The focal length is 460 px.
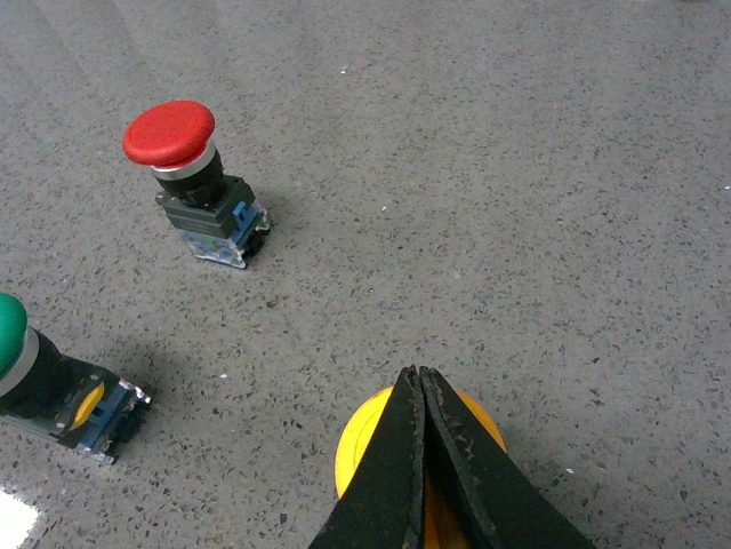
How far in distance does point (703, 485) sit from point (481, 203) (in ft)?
0.508

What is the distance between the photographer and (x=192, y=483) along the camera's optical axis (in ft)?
0.587

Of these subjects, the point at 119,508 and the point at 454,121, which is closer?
the point at 119,508

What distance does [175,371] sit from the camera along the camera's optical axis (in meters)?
0.209

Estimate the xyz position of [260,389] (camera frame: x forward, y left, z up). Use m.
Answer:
(0.199, 0.046, -0.048)

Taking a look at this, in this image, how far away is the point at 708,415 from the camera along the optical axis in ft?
0.559

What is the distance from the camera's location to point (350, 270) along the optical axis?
0.233 m

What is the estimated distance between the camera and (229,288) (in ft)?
0.764

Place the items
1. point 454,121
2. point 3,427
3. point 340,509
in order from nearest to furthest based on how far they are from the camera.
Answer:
point 340,509, point 3,427, point 454,121

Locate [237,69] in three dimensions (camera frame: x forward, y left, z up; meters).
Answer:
(0.365, 0.104, 0.170)

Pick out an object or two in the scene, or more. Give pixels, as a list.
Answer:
- yellow cap (363, 444)

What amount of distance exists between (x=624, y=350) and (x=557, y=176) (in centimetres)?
10.7

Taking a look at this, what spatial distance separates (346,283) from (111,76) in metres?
0.314

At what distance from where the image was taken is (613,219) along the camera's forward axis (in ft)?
0.752

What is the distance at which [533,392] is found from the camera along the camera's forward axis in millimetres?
184

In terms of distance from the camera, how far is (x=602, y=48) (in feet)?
1.032

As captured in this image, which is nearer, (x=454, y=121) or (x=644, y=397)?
(x=644, y=397)

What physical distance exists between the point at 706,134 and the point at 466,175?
0.448 feet
